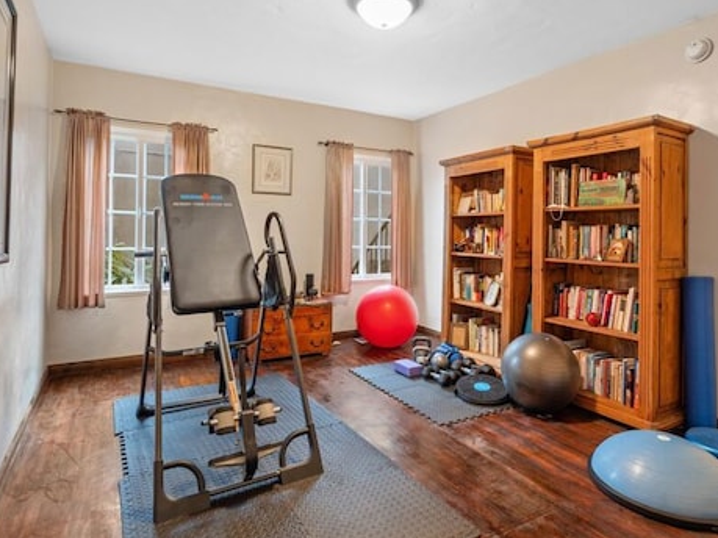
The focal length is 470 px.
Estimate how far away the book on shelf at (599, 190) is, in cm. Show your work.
Edges: (577, 193), (626, 191)
True span ≈ 33.1 cm
Span in the image = √((626 - 577)² + (193 - 191)²) = 49 px
Distance from the camera = focal length · true span / span in the image = 470 · 33.1 / 49 = 317.5 cm
